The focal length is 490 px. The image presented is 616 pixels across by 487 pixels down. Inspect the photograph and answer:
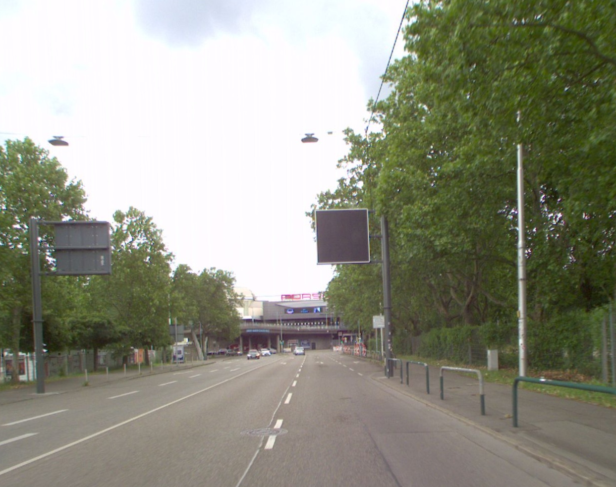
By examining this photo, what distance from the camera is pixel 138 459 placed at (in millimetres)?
6606

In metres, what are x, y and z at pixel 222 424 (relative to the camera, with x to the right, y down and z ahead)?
(-1.74, 3.61, 9.50)

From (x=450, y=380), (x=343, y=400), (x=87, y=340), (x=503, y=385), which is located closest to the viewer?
(x=343, y=400)

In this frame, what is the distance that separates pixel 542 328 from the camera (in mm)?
19335

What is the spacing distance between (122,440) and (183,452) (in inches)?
80.9

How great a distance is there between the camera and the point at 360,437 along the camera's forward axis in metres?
7.76

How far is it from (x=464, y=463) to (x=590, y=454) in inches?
60.9

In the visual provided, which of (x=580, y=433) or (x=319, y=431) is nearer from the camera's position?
(x=580, y=433)

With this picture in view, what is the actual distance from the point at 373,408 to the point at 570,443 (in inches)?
227

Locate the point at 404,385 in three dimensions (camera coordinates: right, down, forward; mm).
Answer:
(3418, 4962, 16658)

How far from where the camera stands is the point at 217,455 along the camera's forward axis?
264 inches

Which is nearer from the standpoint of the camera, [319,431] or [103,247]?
[319,431]

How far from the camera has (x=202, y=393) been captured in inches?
663

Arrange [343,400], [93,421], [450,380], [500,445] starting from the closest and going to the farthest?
[500,445] → [93,421] → [343,400] → [450,380]

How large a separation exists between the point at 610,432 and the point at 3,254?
72.5ft

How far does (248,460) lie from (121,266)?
38093 mm

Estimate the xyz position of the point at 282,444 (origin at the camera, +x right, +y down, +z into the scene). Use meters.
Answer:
(-0.41, 3.14, 7.38)

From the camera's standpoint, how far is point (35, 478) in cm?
578

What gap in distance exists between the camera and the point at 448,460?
6.15 m

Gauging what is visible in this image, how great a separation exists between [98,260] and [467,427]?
18.9 m

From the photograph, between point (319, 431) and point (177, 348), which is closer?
point (319, 431)

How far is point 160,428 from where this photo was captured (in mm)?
9439

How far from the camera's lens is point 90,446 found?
25.3ft
